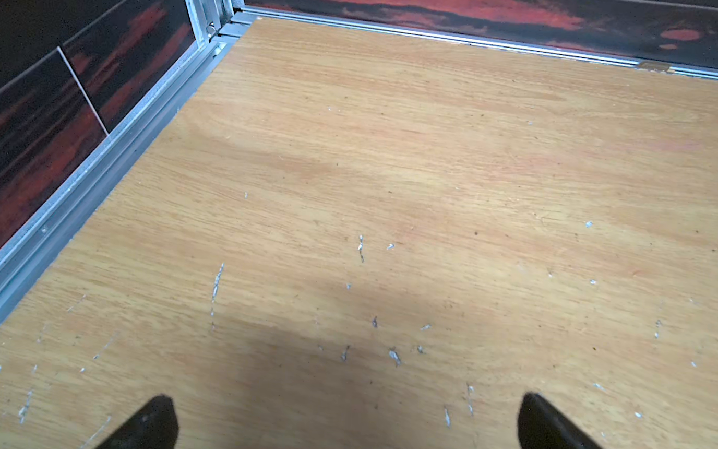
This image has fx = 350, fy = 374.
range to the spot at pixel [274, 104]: 28.6 centimeters
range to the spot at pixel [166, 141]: 25.7 centimeters
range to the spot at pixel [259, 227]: 21.4 centimeters
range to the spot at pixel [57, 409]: 15.2 centimeters
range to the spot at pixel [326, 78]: 31.2 centimeters
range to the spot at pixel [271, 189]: 23.3 centimeters
